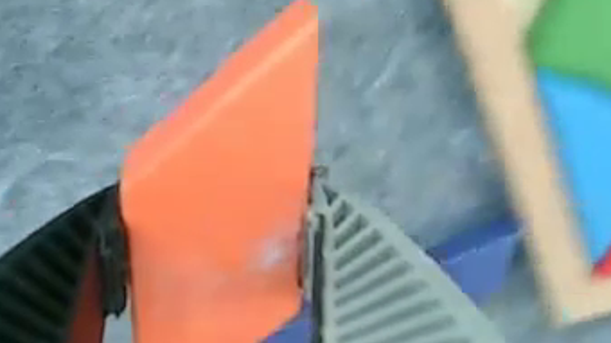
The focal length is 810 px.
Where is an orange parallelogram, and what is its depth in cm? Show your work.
Position in the image: (214, 182)
Edge pixels: (120, 203), (305, 209)
Span in the image = sqrt((305 - 120)**2 + (209 - 203)**2) = 185 px
Actual span ~ 2.9 cm
Depth = focal length * actual span / span in the image = 810 * 2.9 / 185 = 12.7 cm
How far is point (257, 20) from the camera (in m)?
0.168
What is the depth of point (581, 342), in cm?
19.1
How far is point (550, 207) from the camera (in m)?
0.171
